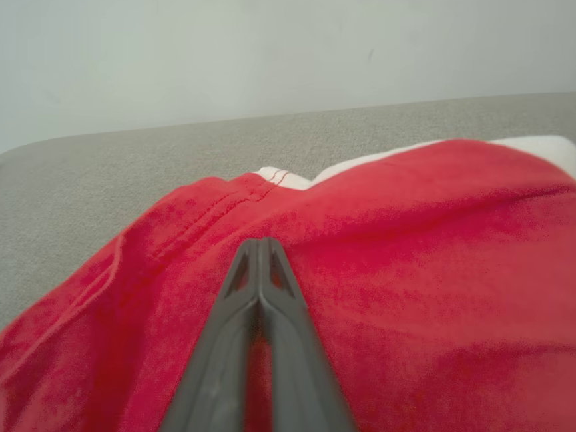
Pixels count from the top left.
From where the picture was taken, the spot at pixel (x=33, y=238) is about 23.2 centimetres away.
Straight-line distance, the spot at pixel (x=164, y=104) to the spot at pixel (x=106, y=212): 36.3 centimetres.
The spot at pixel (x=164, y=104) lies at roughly 54.1 centimetres from the camera.
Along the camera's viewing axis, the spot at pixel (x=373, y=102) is 45.2 centimetres out.
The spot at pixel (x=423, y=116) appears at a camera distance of 24.2 centimetres.
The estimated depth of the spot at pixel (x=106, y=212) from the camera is 23.5 centimetres.
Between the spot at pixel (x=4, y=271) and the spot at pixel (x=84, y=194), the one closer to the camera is the spot at pixel (x=4, y=271).
